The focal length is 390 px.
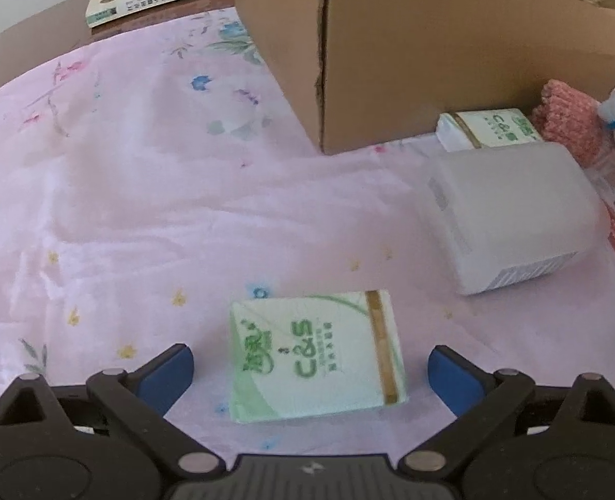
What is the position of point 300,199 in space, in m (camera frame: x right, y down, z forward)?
(-0.004, -0.025, 0.194)

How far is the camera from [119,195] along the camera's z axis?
196 millimetres

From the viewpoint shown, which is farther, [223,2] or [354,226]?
[223,2]

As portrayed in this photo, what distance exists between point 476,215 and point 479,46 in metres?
0.100

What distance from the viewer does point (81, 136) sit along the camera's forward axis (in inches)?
8.79

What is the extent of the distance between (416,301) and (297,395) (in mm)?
70

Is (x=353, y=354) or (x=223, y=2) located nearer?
(x=353, y=354)

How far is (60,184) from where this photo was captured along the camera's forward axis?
0.655ft

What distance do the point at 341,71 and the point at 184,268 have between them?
0.384 ft

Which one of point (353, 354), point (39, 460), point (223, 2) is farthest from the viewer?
point (223, 2)

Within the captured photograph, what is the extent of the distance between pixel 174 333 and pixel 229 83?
182 mm

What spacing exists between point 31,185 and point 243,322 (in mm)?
179

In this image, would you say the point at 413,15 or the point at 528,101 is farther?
the point at 528,101

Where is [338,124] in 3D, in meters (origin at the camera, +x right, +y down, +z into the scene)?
(0.016, -0.066, 0.194)

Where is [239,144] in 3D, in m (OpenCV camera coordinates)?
(-0.040, -0.062, 0.217)

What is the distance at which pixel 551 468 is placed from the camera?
0.049 metres

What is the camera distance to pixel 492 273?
14.3cm

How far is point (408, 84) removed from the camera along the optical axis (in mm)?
181

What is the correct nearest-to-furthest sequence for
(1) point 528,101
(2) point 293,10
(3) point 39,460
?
(3) point 39,460, (2) point 293,10, (1) point 528,101

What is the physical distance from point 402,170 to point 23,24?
616 millimetres

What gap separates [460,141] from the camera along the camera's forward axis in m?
0.196

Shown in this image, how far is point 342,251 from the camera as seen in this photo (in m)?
0.178

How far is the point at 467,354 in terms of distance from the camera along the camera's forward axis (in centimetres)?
15.1
